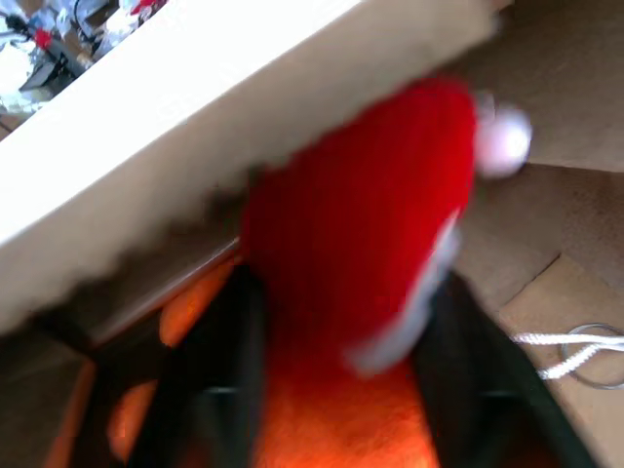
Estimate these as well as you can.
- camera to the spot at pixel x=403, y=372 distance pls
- 0.075 metres
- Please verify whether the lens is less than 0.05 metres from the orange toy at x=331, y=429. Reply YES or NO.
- NO
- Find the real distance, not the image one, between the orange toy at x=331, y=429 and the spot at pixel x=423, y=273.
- 0.040 metres
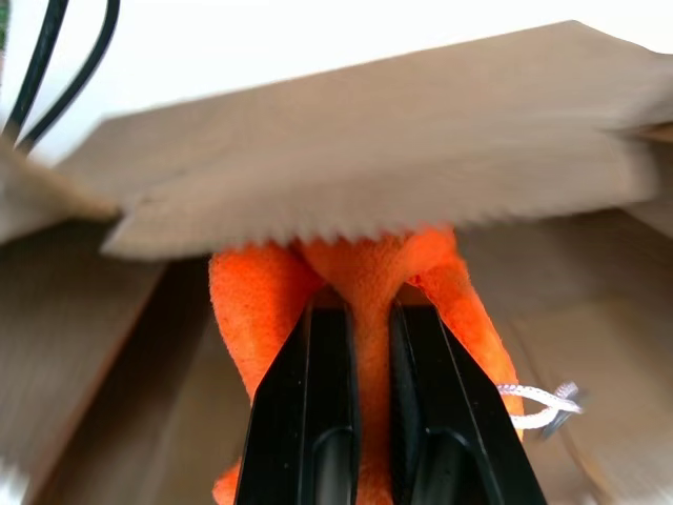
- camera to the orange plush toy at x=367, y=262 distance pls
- 0.080 metres
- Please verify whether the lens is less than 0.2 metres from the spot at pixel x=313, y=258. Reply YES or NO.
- YES
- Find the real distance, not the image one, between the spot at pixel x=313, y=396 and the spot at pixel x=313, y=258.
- 0.033 metres
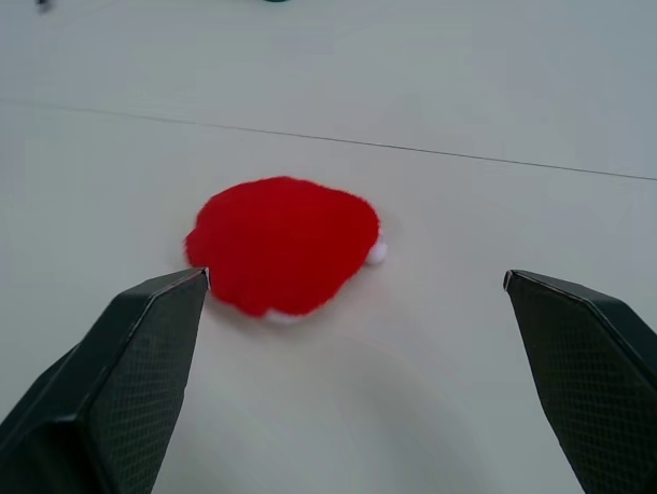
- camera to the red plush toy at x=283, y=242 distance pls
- 0.170 metres
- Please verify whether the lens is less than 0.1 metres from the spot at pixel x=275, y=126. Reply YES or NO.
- NO
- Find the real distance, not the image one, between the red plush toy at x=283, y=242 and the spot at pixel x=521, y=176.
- 0.145 metres
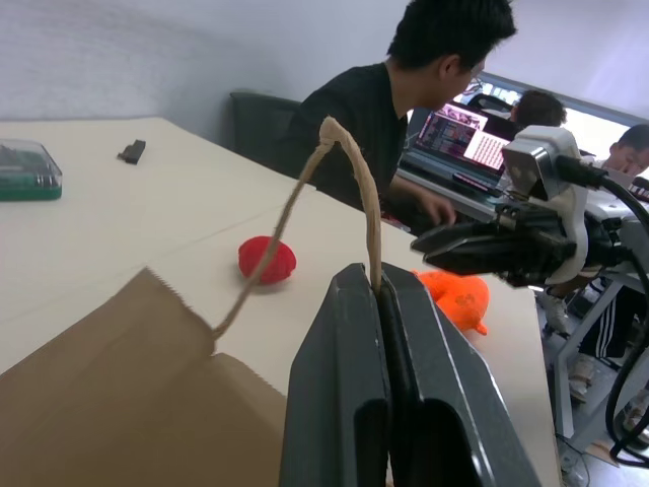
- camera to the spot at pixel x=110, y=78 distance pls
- 0.801 metres
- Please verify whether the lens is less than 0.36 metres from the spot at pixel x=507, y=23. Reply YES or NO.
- NO
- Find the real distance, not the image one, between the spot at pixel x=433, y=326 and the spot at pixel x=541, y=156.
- 0.224 metres
